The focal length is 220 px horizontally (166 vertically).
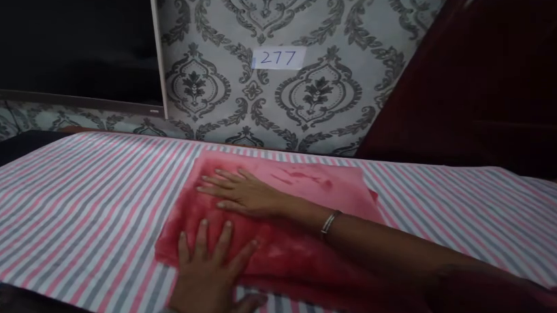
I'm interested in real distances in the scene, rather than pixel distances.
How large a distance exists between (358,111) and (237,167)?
425 millimetres

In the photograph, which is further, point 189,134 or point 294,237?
point 189,134

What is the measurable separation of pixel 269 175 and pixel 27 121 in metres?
1.012

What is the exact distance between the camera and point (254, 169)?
516mm

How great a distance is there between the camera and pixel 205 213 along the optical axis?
1.317ft

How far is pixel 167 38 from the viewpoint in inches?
18.37

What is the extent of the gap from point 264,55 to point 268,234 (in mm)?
522

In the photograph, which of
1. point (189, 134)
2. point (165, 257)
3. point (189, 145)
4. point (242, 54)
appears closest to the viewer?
point (165, 257)

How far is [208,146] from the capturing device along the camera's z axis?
0.660 metres

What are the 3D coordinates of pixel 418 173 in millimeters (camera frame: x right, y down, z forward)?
(349, 49, 745)

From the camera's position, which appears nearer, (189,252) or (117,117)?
(189,252)

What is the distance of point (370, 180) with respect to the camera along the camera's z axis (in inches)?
26.47

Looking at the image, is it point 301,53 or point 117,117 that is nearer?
point 301,53

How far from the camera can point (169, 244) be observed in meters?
0.351

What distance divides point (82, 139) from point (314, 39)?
775mm

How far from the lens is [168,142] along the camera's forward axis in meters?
0.637

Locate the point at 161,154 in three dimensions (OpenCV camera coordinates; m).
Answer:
(-0.332, 0.001, 0.577)

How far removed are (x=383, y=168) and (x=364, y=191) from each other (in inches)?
9.76

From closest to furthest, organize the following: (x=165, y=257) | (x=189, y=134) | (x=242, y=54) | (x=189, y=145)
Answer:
(x=165, y=257) → (x=242, y=54) → (x=189, y=145) → (x=189, y=134)

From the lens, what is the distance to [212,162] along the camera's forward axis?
1.602ft

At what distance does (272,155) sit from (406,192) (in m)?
0.322

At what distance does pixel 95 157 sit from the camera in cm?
51.5

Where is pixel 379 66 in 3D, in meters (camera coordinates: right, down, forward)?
(0.241, -0.295, 0.601)
